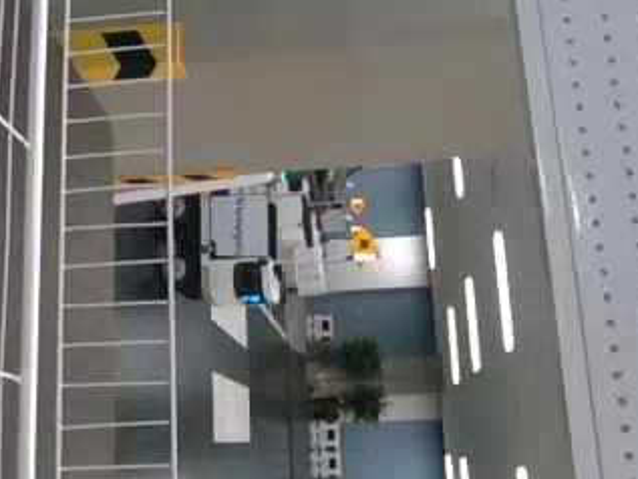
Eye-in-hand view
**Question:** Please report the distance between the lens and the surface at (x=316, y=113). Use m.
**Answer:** 1.99

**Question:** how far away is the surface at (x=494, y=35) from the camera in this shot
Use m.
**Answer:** 1.68

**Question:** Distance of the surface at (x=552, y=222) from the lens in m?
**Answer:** 0.52

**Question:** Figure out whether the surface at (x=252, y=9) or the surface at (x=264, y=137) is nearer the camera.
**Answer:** surface at (x=252, y=9)

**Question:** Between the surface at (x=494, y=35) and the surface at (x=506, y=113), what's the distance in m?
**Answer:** 0.40

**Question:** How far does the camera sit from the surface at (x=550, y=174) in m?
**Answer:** 0.53

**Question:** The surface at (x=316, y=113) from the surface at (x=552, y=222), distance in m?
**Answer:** 1.50

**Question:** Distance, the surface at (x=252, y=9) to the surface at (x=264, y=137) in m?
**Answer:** 0.48

